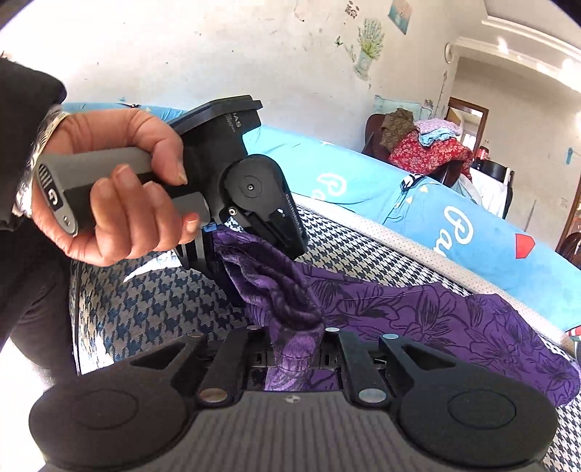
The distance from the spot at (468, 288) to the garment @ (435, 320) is 248 mm.
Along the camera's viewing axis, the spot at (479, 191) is 1436 mm out.
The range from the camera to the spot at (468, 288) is 467 mm.
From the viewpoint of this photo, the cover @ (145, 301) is 240 mm away.
